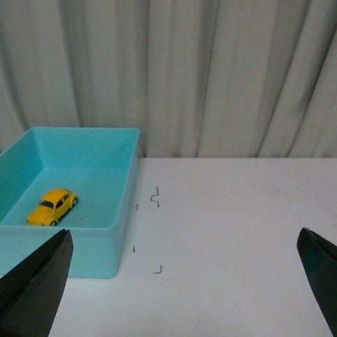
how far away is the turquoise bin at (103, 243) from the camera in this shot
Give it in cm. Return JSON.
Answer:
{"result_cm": 33.1}
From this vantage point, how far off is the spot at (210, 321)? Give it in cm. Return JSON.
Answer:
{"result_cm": 33.5}
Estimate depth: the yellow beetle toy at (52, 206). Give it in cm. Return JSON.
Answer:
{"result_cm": 43.9}
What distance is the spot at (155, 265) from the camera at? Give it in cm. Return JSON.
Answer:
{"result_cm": 40.5}
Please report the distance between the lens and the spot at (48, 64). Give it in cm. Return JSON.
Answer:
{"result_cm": 52.9}
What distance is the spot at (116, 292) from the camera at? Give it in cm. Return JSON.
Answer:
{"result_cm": 36.5}
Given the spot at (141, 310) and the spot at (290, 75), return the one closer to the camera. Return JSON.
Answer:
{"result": "spot at (141, 310)"}
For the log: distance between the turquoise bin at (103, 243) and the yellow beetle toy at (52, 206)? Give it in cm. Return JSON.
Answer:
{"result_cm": 15.5}
